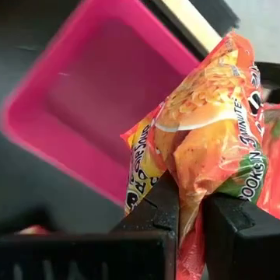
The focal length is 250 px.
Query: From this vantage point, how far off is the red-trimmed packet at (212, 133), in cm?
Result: Looks like 8.6 centimeters.
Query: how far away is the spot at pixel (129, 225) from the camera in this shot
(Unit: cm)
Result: Looks like 6.3 centimeters.
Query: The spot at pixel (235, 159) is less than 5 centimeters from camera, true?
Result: No.
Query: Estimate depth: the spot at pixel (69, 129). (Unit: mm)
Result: 252 millimeters, roughly.
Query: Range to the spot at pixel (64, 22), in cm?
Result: The camera is 22.7 centimeters from the spot at pixel (64, 22).
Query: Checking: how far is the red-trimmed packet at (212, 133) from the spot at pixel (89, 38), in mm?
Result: approx 183 millimeters
